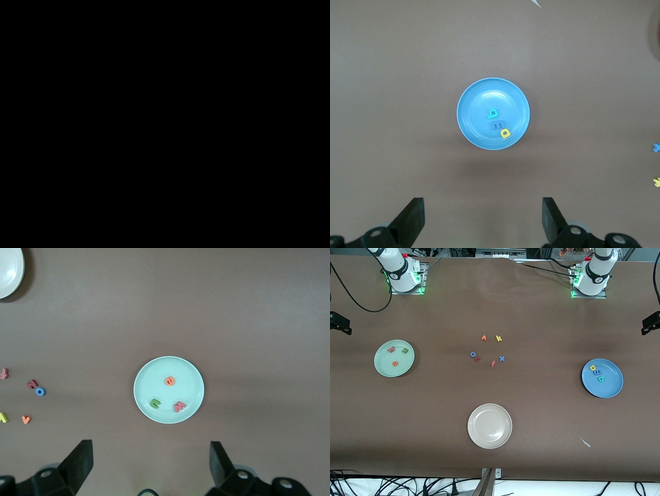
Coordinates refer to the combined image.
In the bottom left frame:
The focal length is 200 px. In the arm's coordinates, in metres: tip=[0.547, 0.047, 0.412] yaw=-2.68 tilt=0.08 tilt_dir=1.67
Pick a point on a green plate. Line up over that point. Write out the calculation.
Green plate: at (155, 377)
Spot straight below the gripper: (165, 366)
Error right in the image: about -0.029 m
Error up in the image: about -0.034 m
Image right, in the arm's axes = (cos(yaw), sin(yaw)) = (cos(-2.68), sin(-2.68)) = (-0.895, -0.445)
Image up, in the arm's axes = (-sin(yaw), cos(yaw)) = (0.445, -0.895)
Move = error right * image right + error up * image up = -0.029 * (-0.895, -0.445) + (-0.034) * (0.445, -0.895) = (0.011, 0.043) m
New position = tip + move = (0.547, 0.047) + (0.011, 0.043) = (0.558, 0.090) m
Distance to move = sqrt(0.011^2 + 0.043^2) = 0.044 m
Lined up before the move (within 0.02 m)? 0.044 >= 0.02, so no
